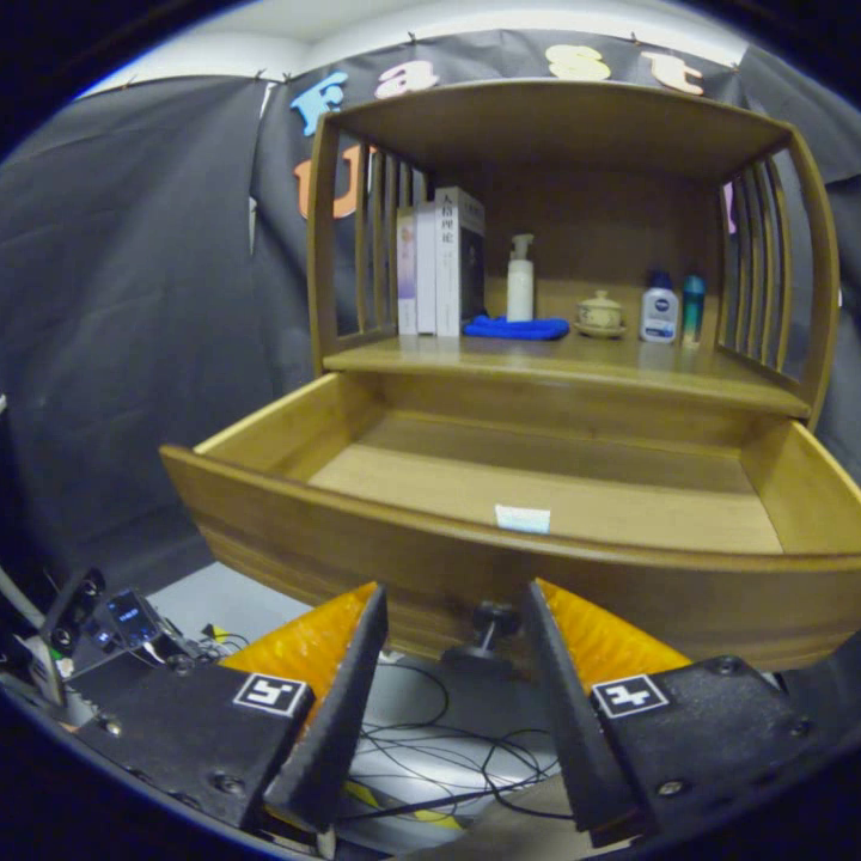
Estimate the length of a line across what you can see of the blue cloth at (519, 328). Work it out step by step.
Real span: about 15.7 cm
Edge pixels: (465, 327), (568, 330)
Apparent span = sqrt((568 - 465)^2 + (330 - 327)^2) = 103 px
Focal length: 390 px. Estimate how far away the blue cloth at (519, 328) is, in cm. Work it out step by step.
Distance from the camera = focal length * real span / apparent span = 390 * 15.7 / 103 = 59.4 cm
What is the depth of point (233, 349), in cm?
100.6
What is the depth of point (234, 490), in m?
0.192
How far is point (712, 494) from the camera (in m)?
0.347
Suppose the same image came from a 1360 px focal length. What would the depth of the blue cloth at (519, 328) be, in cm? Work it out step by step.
Distance from the camera = focal length * real span / apparent span = 1360 * 15.7 / 103 = 207.3 cm
